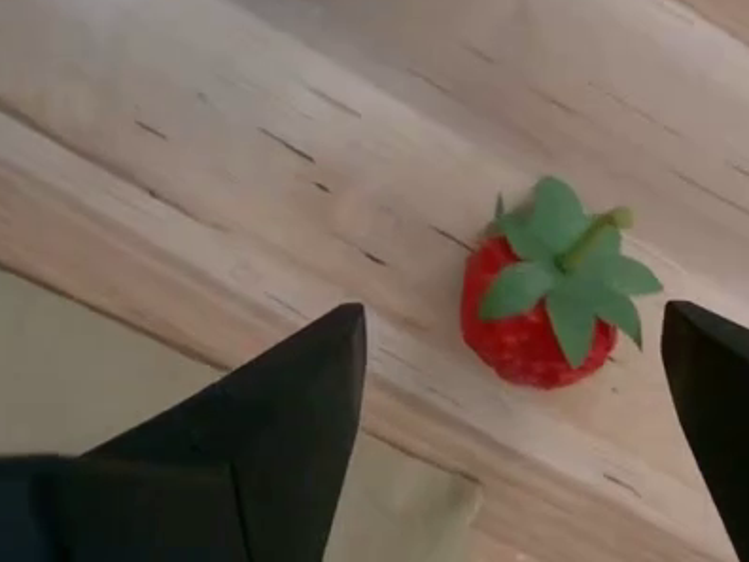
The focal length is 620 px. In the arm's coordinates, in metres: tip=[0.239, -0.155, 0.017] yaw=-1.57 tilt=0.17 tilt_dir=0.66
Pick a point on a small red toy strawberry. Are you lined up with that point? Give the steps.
Small red toy strawberry: pixel (555, 281)
Where the gripper would land: (524, 297)
Offset right in the image ≈ 0.006 m
Offset up in the image ≈ 0.003 m
Image right, in the arm's axes = (cos(yaw), sin(yaw)) = (cos(-1.57), sin(-1.57)) = (0.001, -1.000)
Image up, in the arm's axes = (-sin(yaw), cos(yaw)) = (1.000, 0.001)
Move = offset right · image right + offset up · image up = 0.006 · (0.001, -1.000) + 0.003 · (1.000, 0.001) = (0.003, -0.006) m
Goal = tip + move = (0.239, -0.155) + (0.003, -0.006) = (0.242, -0.161) m
Distance to move = √(0.003² + (-0.006)²) = 0.007 m
Lined up (within 0.02 m)? 0.007 < 0.02, so yes
